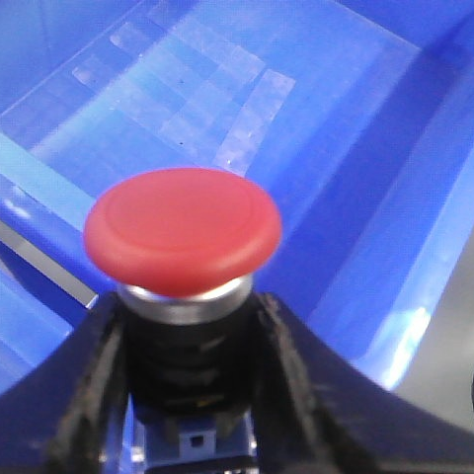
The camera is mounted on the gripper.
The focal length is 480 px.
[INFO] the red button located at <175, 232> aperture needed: 39 mm.
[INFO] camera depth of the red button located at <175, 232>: 91 mm.
